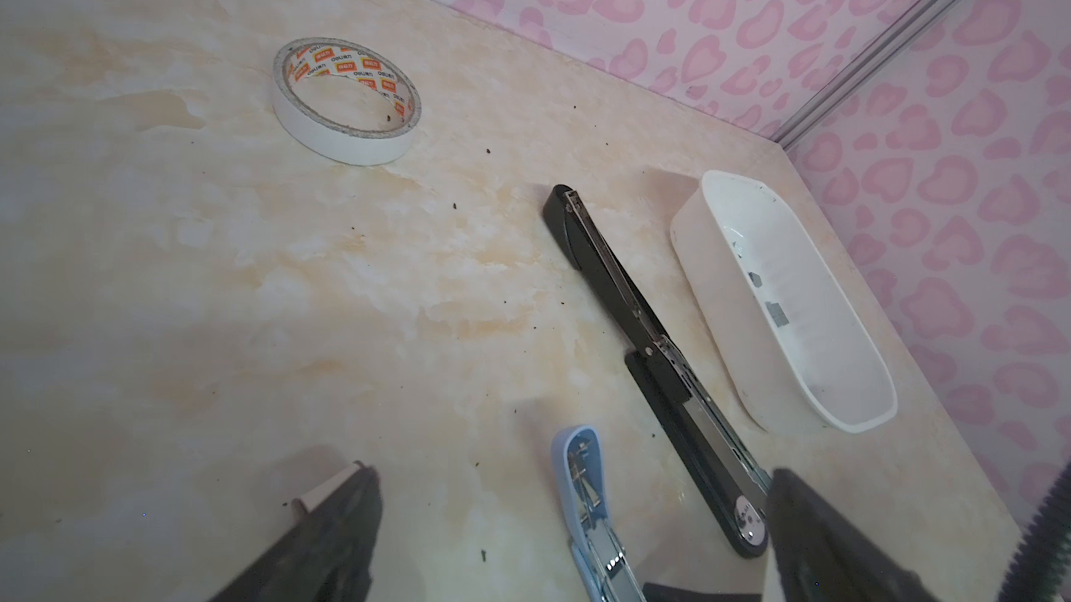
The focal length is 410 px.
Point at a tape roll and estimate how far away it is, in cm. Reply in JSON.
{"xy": [312, 56], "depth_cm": 29.0}
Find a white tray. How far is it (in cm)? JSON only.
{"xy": [730, 261], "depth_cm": 36.1}
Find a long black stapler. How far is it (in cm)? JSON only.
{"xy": [730, 480], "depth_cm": 29.5}
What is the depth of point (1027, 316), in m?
0.560
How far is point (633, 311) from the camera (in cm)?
31.6
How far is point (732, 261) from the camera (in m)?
0.359
